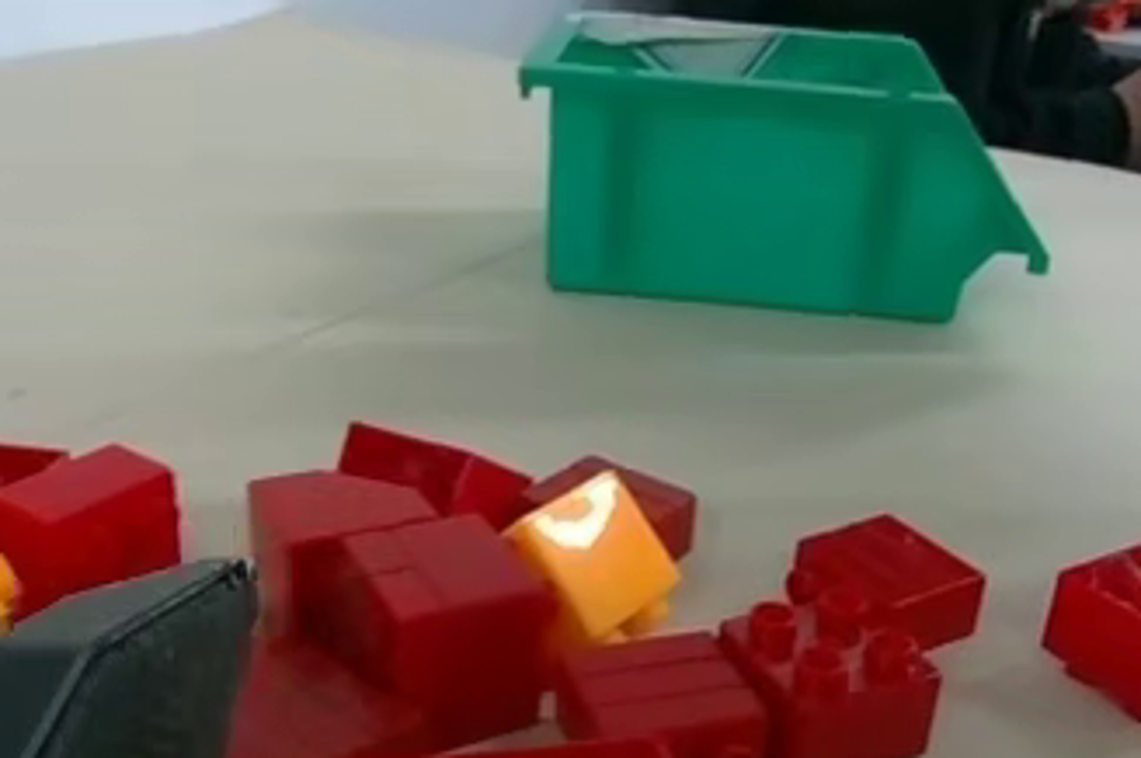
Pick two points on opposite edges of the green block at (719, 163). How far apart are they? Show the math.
Real size ≈ 14.8 cm
Opposite edges: (551, 149), (1005, 187)
Size in the image = √((1005 - 551)² + (187 - 149)²) = 456 px
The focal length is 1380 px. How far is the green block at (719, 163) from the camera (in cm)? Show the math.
Depth = focal length × real size / size in the image = 1380 × 14.8 / 456 = 44.8 cm
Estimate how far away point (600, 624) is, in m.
0.261
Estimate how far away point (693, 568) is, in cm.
32.0
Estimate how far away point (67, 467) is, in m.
0.272
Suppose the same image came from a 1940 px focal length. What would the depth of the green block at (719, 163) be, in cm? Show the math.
Depth = focal length × real size / size in the image = 1940 × 14.8 / 456 = 63.0 cm
